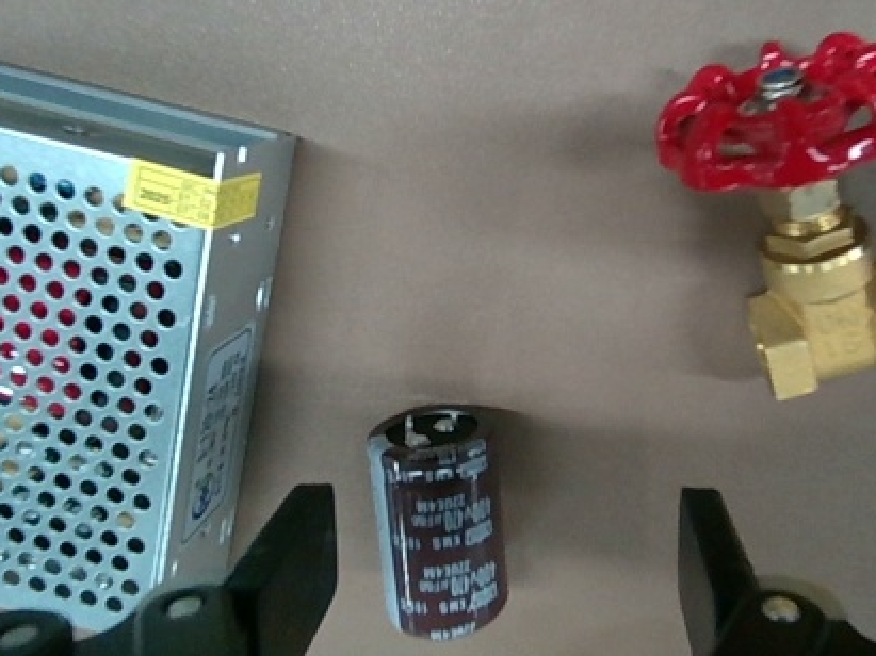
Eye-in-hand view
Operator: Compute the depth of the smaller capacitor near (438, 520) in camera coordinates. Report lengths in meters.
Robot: Close to 0.185 m.
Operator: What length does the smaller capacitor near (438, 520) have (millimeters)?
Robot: It's about 53 mm long.
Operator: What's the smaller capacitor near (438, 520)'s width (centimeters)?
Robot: Looks like 2.8 cm.
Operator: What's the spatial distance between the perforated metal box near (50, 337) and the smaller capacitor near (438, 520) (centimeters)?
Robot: Best guess: 9.2 cm.
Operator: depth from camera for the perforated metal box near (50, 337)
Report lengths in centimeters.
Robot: About 17.5 cm from the camera.
